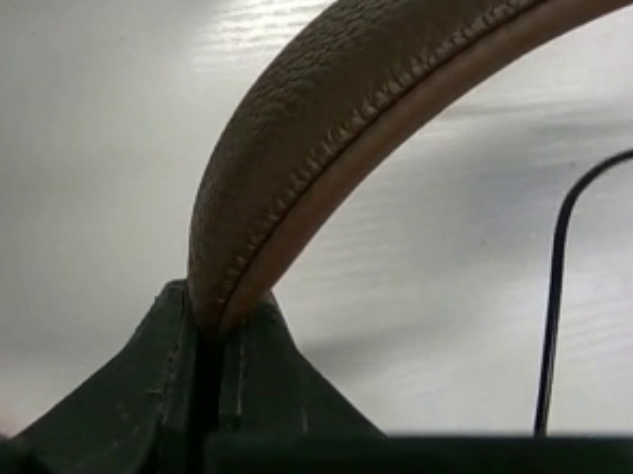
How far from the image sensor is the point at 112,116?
0.26m

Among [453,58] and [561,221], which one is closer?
[453,58]

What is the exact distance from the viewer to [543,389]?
0.32 metres

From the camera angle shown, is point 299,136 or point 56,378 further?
point 56,378

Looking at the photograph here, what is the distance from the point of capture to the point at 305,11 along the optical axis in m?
0.26

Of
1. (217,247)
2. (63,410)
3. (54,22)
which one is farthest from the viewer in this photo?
(54,22)

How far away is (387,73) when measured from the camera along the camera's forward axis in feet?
0.33

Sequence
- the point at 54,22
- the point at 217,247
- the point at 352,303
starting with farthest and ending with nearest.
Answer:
the point at 352,303, the point at 54,22, the point at 217,247

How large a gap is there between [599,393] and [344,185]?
0.26 metres

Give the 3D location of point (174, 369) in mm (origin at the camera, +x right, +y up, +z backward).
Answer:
(-17, -16, -99)

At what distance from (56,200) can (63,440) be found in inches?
7.83

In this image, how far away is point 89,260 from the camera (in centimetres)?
27.4

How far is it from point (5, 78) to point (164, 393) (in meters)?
0.19

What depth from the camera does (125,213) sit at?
10.68 inches

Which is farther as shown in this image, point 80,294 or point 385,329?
point 385,329

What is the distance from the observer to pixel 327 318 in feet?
0.97

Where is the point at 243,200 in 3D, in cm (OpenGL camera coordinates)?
(-0.9, 0.5, -10.8)

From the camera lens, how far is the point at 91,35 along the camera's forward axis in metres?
0.25

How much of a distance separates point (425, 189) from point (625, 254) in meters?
0.08

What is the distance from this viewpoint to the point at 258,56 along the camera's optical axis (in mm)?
265

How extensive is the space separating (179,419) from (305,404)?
14 mm

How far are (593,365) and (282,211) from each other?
0.25 metres

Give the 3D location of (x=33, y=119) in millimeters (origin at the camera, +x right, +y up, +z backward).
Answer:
(-89, 37, -257)
